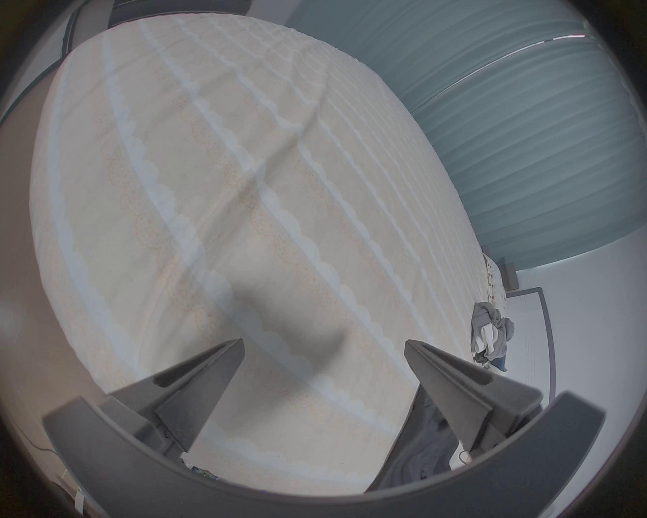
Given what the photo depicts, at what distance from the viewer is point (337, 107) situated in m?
0.256

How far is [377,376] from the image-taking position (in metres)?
0.165

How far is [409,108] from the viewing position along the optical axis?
1003 mm

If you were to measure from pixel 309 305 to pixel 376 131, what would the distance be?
0.387 meters

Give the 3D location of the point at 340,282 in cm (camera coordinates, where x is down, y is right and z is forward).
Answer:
(2.2, 1.7, 16.5)

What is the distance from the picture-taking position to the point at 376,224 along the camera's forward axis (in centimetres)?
22.2

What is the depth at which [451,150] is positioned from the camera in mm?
1030

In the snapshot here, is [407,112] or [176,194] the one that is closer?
[176,194]

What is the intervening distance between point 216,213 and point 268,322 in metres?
0.087

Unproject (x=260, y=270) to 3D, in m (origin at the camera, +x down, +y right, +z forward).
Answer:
(0.008, -0.046, 0.124)

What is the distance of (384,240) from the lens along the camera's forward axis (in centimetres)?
22.6

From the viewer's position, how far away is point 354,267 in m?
0.180

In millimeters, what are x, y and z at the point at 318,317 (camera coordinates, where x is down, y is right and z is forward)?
(49, -4, 143)

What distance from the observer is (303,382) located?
0.391 feet

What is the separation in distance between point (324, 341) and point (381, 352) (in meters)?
0.082

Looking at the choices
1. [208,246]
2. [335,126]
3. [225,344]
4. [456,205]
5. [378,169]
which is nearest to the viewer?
[225,344]

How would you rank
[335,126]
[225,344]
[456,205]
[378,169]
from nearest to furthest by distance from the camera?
[225,344]
[335,126]
[378,169]
[456,205]

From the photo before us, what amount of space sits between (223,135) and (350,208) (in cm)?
15.5

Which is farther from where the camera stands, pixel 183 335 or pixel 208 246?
pixel 208 246

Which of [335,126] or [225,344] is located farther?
[335,126]

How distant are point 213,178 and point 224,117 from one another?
81mm

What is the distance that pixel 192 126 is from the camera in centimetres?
11.1

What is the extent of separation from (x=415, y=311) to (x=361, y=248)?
13.7 centimetres
